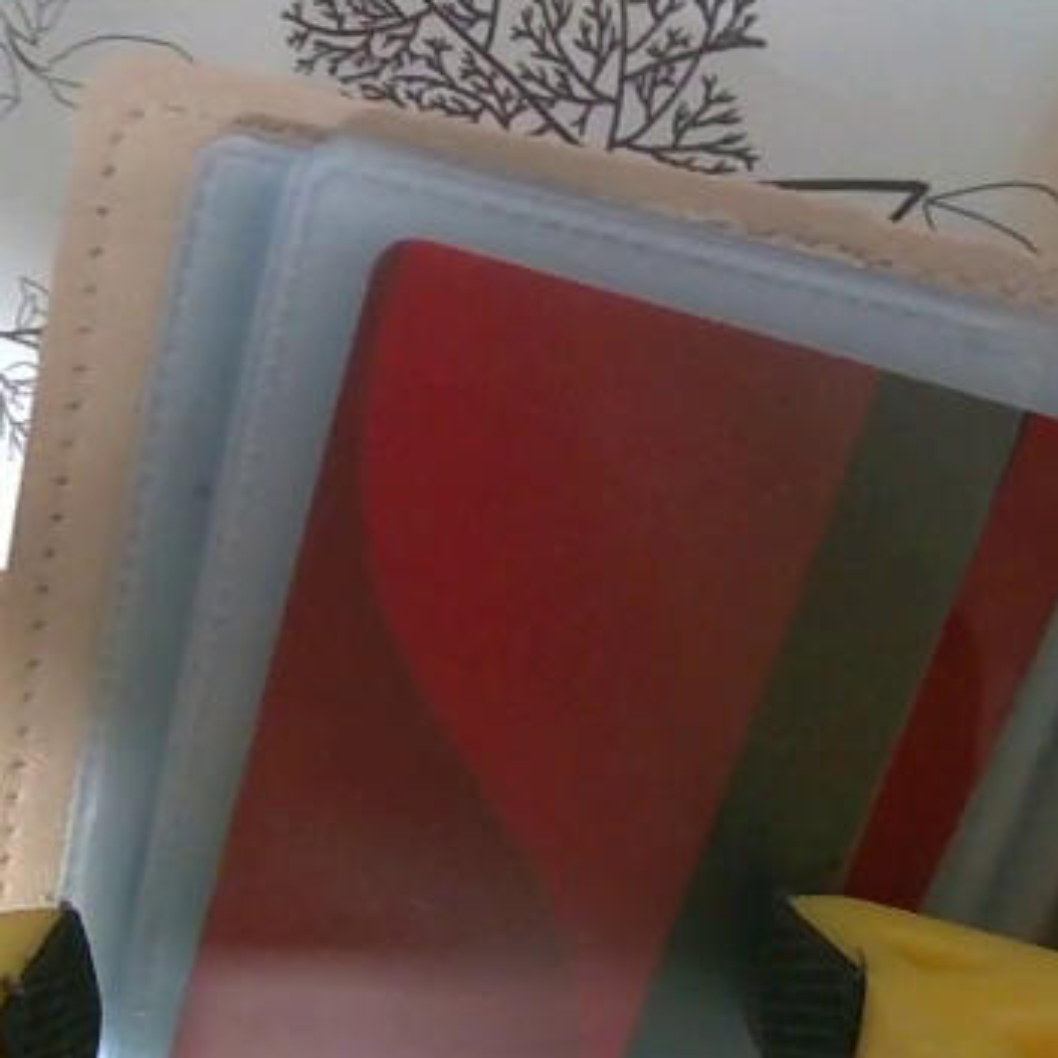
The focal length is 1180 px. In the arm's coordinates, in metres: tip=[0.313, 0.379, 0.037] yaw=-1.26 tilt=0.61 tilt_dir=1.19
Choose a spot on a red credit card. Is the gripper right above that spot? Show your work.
Red credit card: pixel (565, 691)
Spot straight below the gripper: (433, 957)
Error right in the image ≈ 0.011 m
Error up in the image ≈ 0.022 m
Image right, in the arm's axes = (cos(yaw), sin(yaw)) = (cos(-1.26), sin(-1.26)) = (0.306, -0.952)
Image up, in the arm's axes = (-sin(yaw), cos(yaw)) = (0.952, 0.306)
Move = error right · image right + error up · image up = 0.011 · (0.306, -0.952) + 0.022 · (0.952, 0.306) = (0.024, -0.004) m
New position = tip + move = (0.313, 0.379) + (0.024, -0.004) = (0.337, 0.375) m
Length of the move = √(0.024² + (-0.004)²) = 0.024 m
Lined up (within 0.02 m)? 0.024 ≥ 0.02, so no
